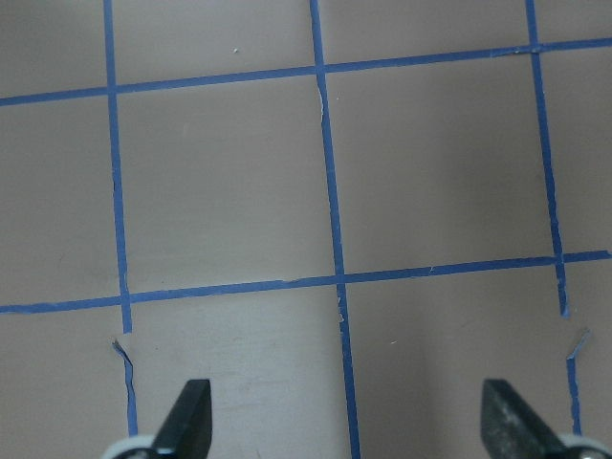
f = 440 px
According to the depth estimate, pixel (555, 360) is forty-eight centimetres from the camera.
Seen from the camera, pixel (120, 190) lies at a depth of fifty centimetres.
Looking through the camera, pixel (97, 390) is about forty-nine centimetres away.
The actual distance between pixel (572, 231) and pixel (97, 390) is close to fifty-five centimetres.
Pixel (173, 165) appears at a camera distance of fifty centimetres.
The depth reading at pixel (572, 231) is forty-nine centimetres.
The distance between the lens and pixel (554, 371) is forty-eight centimetres.
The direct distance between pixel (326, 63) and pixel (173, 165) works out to twenty-one centimetres.
